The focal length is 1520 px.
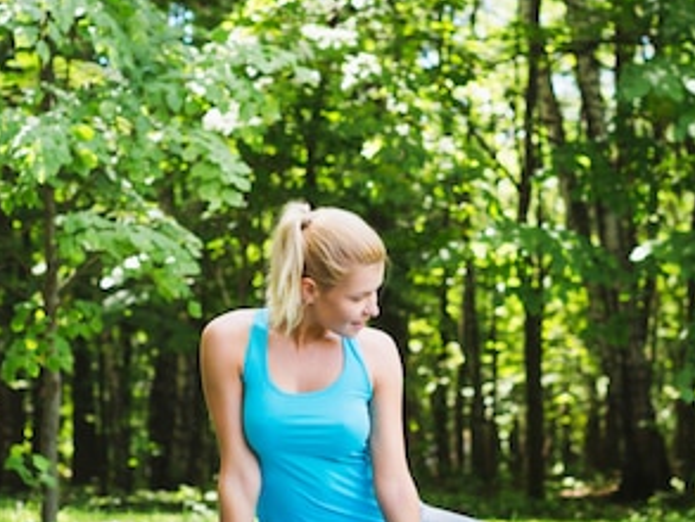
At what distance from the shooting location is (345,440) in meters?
4.93

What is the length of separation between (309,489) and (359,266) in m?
0.79

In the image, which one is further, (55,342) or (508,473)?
(508,473)

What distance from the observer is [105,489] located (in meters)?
21.4

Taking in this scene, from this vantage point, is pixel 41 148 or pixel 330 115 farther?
pixel 330 115

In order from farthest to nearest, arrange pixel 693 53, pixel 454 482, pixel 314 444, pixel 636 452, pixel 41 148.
pixel 454 482, pixel 636 452, pixel 693 53, pixel 41 148, pixel 314 444

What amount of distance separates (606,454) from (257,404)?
23889 millimetres

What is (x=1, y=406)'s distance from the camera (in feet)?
71.7

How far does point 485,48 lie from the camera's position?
17090mm

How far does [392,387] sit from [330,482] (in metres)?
0.38

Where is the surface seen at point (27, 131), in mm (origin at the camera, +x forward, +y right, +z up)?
(8904, -1868, 754)

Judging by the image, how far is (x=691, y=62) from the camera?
13.6 meters

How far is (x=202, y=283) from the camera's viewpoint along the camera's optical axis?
64.2 ft

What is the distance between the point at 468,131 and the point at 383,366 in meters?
10.8

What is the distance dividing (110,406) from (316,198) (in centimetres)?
1038

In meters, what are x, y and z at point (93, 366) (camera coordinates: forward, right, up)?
(25.35, -4.22, -1.76)

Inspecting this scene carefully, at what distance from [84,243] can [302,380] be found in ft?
14.9

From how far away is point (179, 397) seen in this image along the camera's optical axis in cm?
2433

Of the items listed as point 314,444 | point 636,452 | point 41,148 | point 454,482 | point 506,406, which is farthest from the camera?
point 506,406

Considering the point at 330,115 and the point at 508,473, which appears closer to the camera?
the point at 330,115

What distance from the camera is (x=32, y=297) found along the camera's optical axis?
10586 mm

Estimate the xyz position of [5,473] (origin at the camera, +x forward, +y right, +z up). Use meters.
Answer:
(22.16, -4.96, -3.09)

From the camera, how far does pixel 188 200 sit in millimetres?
14490
